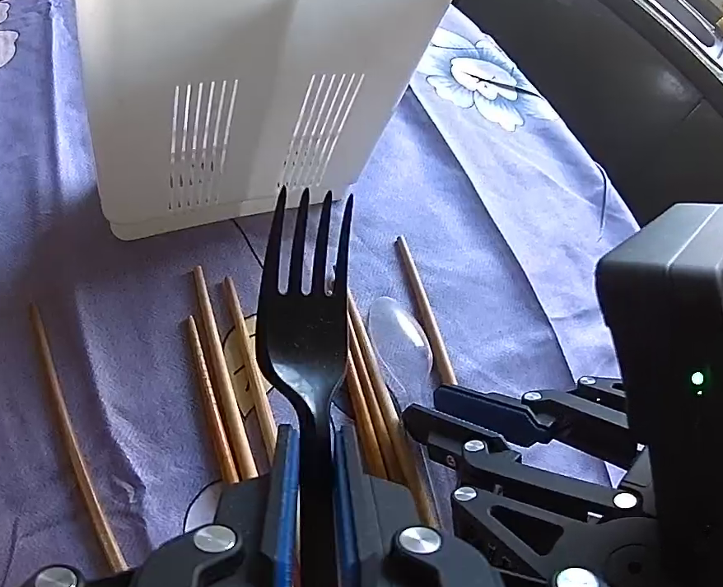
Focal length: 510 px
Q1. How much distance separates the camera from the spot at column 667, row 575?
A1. 3.9 in.

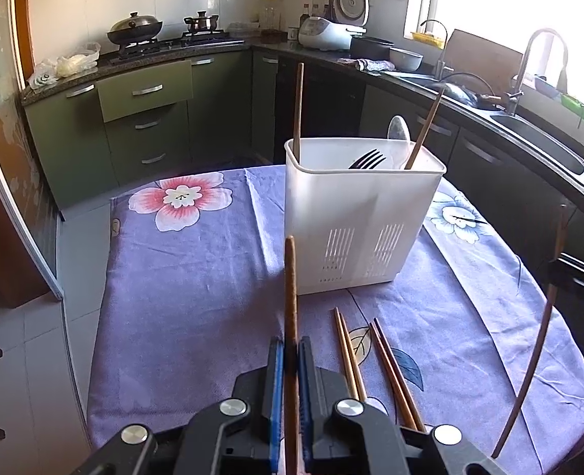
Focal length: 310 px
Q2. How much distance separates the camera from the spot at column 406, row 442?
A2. 2.6 in.

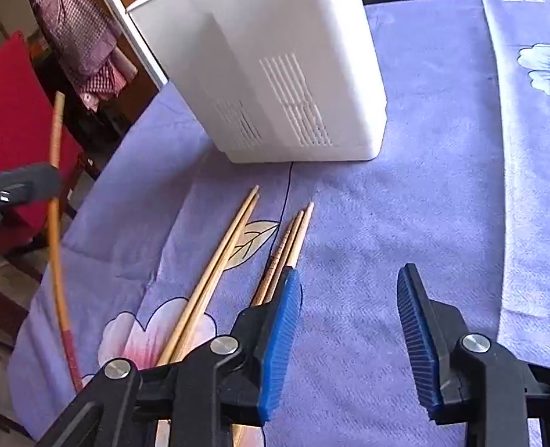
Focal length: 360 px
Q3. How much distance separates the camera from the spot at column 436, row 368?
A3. 2.8 in.

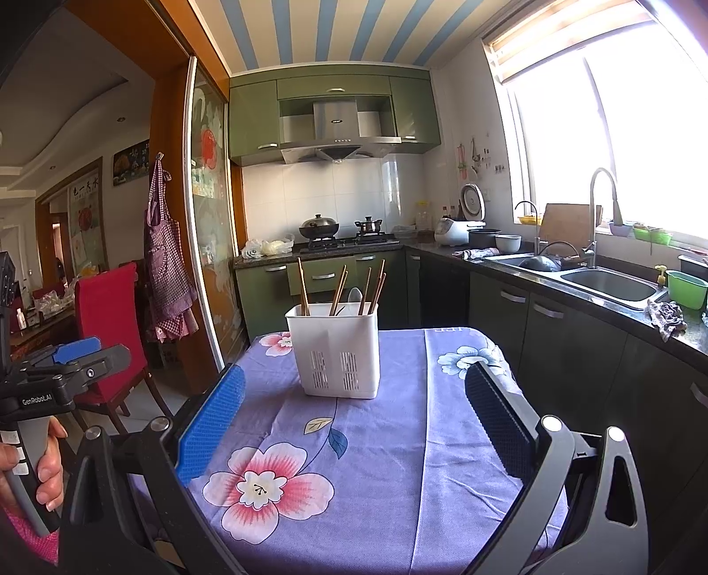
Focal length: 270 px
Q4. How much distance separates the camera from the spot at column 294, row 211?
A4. 91.6 in.

